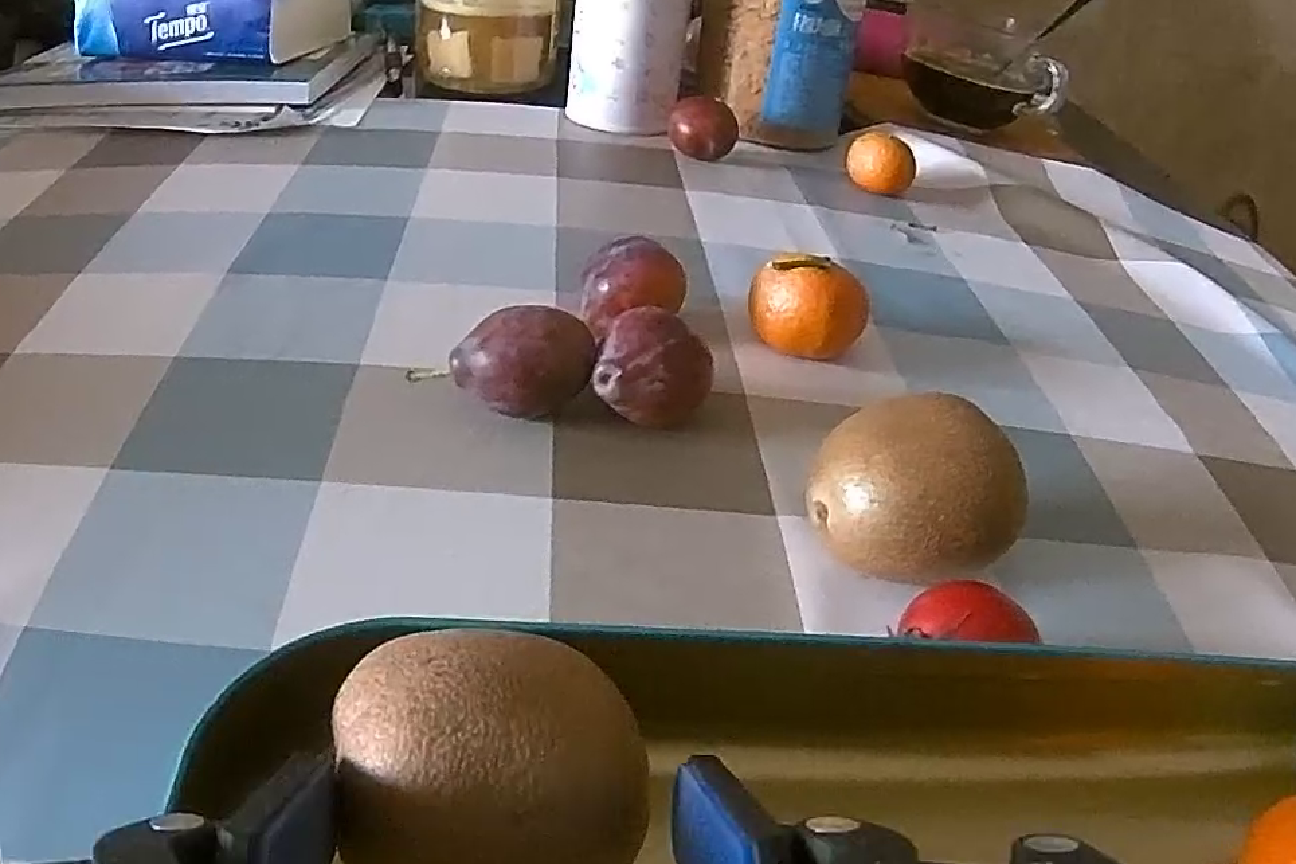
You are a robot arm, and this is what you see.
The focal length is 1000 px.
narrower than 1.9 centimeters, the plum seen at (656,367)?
no
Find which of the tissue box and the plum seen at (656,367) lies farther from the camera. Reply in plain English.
I think the tissue box.
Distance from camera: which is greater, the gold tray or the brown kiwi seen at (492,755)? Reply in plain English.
The gold tray is more distant.
